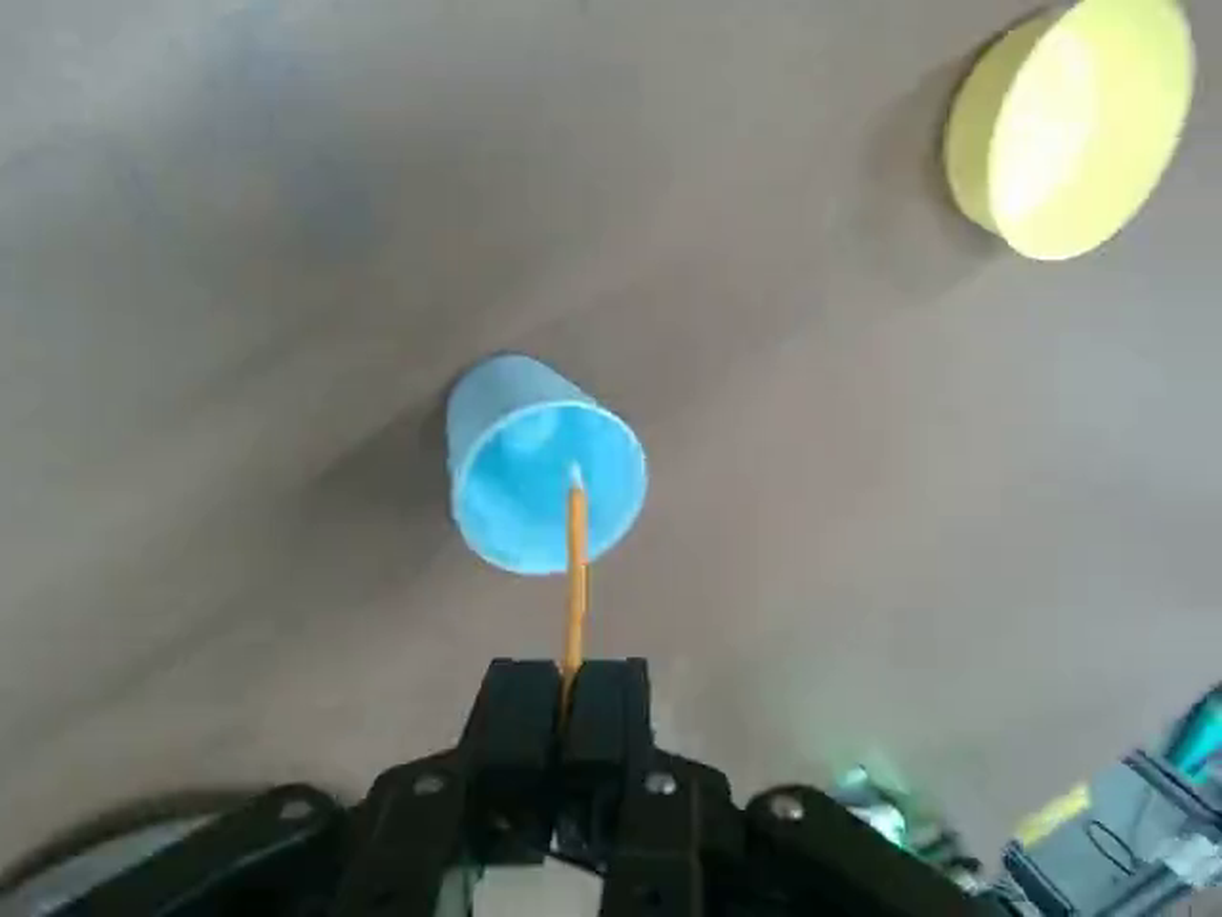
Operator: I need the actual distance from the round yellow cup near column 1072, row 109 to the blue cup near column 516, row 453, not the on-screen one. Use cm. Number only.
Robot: 34.0
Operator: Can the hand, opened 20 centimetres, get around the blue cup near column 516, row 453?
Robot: Yes
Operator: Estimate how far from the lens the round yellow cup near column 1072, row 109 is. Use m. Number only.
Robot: 0.383
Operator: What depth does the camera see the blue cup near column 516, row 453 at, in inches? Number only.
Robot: 14.0
